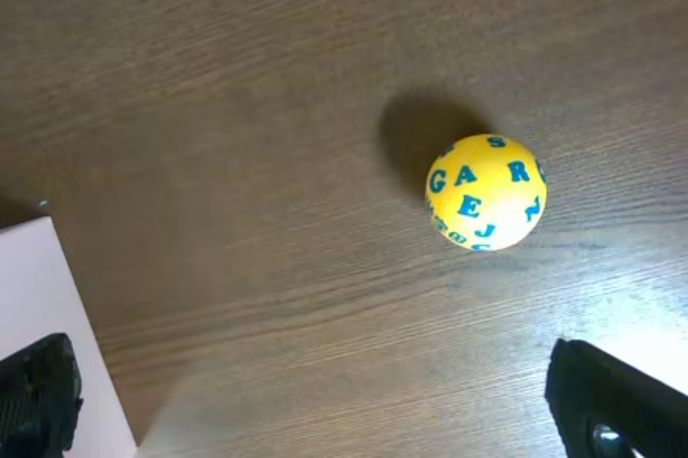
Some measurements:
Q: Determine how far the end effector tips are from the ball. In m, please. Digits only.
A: 0.190
